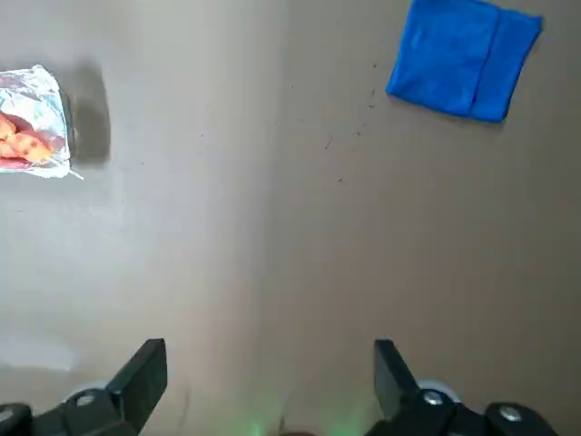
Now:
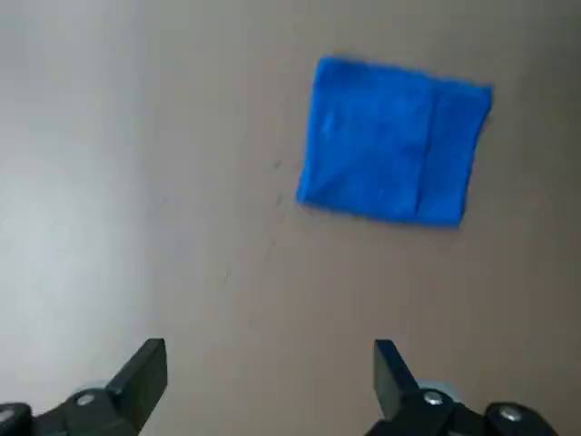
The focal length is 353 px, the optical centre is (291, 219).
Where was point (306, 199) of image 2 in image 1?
[392, 94]
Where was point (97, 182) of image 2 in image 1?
[252, 71]
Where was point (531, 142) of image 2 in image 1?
[567, 62]
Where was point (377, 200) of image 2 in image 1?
[443, 97]
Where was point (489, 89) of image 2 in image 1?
[540, 18]
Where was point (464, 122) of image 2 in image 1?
[516, 43]
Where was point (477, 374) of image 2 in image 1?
[500, 241]
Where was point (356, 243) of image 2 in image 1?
[424, 130]
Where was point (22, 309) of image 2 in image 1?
[192, 156]
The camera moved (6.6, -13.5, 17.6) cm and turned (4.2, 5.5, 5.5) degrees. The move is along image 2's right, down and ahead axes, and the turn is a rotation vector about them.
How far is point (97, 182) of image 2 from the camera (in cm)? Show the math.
Same point in image 1: (252, 71)
Lens distortion: small
With the camera's turn undone = (252, 71) rotated by (-4.2, -5.5, -5.5) degrees = (206, 104)
Disparity in x = 206 - 97 = 109 px
Pixels from centre = 206 - 291 = -85 px
Depth = (focal length × move right - pixels from centre × move ahead) / disparity = (353 × 6.6 - (-85) × 17.6) / 109 = (2329.8 - (-1496)) / 109 = 3825.8 / 109 = 35.1 cm
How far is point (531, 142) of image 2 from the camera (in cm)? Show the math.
Same point in image 1: (567, 62)
Lens distortion: small
With the camera's turn undone = (567, 62) rotated by (-4.2, -5.5, -5.5) degrees = (496, 79)
Disparity in y = 79 - 142 = -63 px
Pixels from centre = 79 - 219 = -140 px
Depth = (focal length × move down - pixels from centre × move ahead) / disparity = (353 × (-13.5) - (-140) × 17.6) / (-63) = (-4765.5 - (-2464)) / (-63) = -2301.5 / (-63) = 36.5 cm
